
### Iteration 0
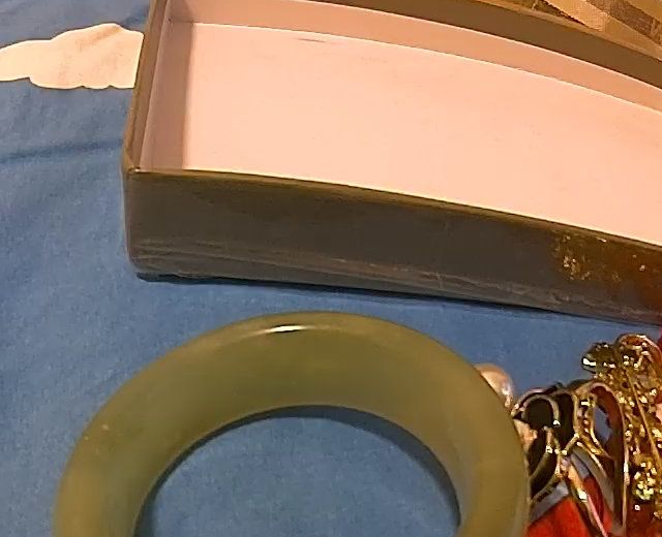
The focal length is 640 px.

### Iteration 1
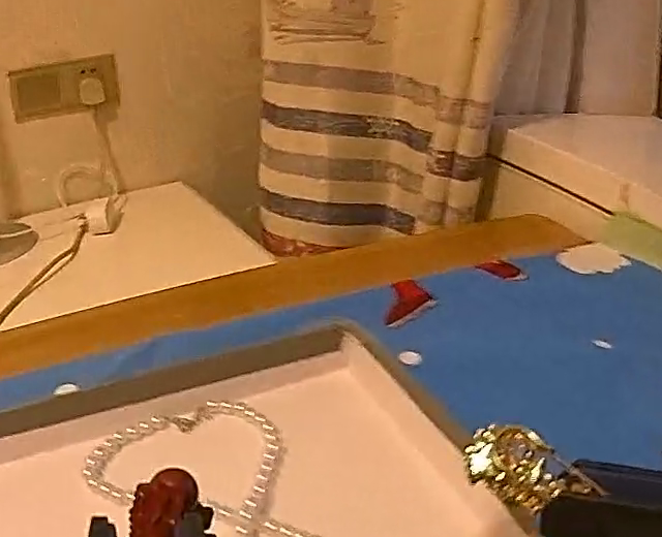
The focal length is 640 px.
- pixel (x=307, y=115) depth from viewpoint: 83.9 centimetres
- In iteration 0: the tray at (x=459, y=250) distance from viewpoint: 15.8 centimetres
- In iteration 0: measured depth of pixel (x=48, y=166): 17.9 centimetres
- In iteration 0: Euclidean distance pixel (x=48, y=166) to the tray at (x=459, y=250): 12.1 centimetres
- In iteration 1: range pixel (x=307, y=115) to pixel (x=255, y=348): 56.0 centimetres
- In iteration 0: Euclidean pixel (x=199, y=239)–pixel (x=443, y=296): 6.6 centimetres
